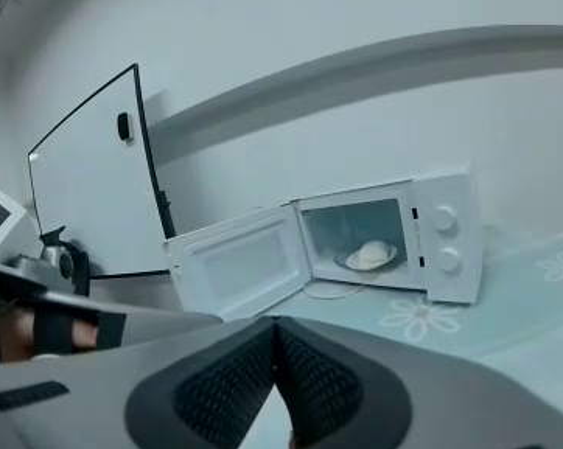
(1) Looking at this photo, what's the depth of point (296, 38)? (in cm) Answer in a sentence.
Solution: It's about 73.5 centimeters away.
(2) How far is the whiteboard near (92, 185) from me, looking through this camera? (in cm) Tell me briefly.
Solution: Depth: 95.0 centimeters.
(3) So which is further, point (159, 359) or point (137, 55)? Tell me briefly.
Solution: Point (137, 55), by depth.
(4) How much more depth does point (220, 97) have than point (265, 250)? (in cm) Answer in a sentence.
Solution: Depth difference is 26.2 centimeters.
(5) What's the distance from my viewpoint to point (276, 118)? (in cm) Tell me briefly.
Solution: Maybe 97.2 centimeters.
